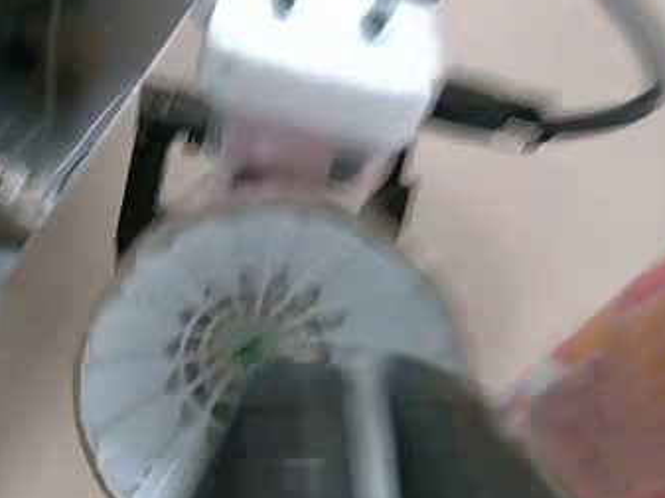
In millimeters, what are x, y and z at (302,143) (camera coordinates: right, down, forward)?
(-7, -22, 167)

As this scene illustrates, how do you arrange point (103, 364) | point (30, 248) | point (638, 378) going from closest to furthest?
1. point (103, 364)
2. point (638, 378)
3. point (30, 248)

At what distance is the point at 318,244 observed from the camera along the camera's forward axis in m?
0.141

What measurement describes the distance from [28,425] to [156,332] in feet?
0.385

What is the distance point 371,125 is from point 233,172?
0.045 m

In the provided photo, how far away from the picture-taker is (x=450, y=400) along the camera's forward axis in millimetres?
81

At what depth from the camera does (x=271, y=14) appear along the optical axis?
15.6cm

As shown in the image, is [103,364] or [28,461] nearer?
[103,364]

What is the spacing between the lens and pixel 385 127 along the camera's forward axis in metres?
0.158

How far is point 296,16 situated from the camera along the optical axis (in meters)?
0.157

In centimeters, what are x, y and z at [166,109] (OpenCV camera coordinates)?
(-4.2, -3.5, 19.6)

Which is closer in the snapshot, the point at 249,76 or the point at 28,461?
the point at 249,76

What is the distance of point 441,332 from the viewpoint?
0.478ft

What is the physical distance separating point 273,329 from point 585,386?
113mm

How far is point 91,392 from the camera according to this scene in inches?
5.13

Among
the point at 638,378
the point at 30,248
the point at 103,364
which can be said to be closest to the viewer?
the point at 103,364

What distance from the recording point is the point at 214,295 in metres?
0.139

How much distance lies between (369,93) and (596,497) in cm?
13.7

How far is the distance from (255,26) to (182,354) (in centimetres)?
6.5

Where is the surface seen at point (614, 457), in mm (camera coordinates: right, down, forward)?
(75, 56, 208)

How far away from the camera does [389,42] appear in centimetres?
15.9

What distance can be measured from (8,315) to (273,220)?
145 millimetres

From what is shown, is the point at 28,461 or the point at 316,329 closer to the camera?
the point at 316,329
